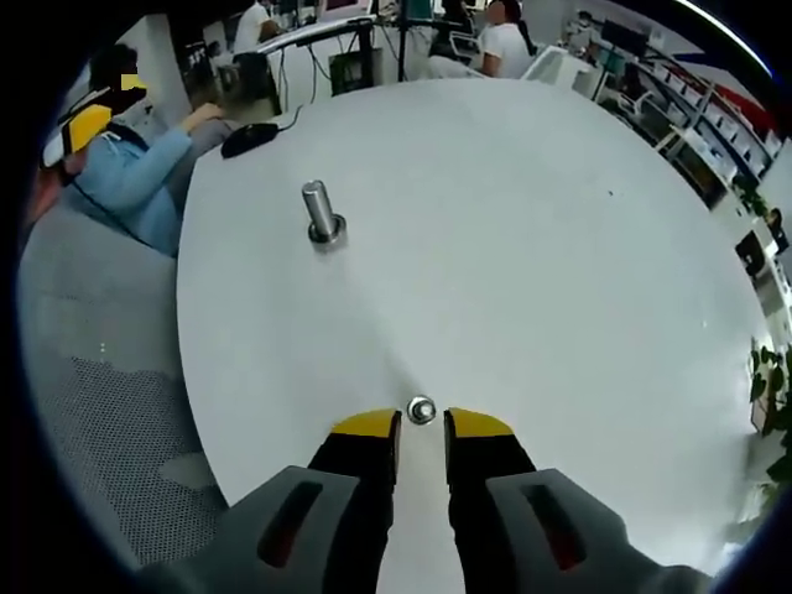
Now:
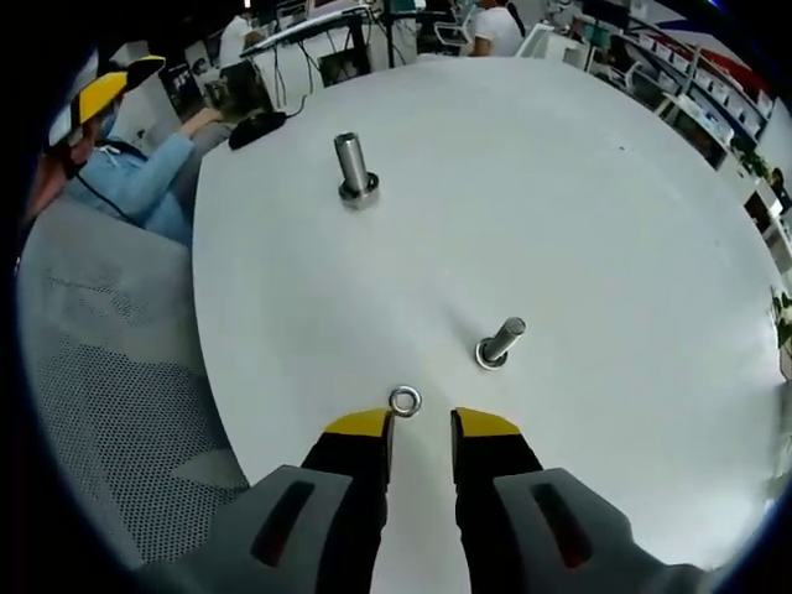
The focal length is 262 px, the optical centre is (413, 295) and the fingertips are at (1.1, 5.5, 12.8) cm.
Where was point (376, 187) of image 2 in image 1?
[344, 229]
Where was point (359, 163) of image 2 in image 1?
[326, 210]
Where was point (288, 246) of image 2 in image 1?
[260, 280]
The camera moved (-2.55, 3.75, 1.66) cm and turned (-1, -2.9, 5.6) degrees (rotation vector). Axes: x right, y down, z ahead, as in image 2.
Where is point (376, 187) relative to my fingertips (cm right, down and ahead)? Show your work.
In image 1: (344, 229)
Lens distortion: too large to triangulate
Depth ≈ 20.9 cm
Right of the camera ≈ -3.1 cm
Down from the camera ≈ -9.2 cm
From the fingertips = (right, down, depth) − fingertips = (-3.1, -9.2, 20.9) − (1.1, 5.5, 12.8) = (-4.2, -14.7, 8.1) cm
If I closed now, would that point be between the fingertips? no
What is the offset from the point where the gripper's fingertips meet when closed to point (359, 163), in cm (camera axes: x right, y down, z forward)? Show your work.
In image 1: (326, 210)
Lens distortion: too large to triangulate
Depth ≈ 18.5 cm
Right of the camera ≈ -4.2 cm
Down from the camera ≈ -10.4 cm
From the fingertips = (right, down, depth) − fingertips = (-4.2, -10.4, 18.5) − (1.1, 5.5, 12.8) = (-5.3, -15.9, 5.7) cm
If I closed now, would that point be between the fingertips? no
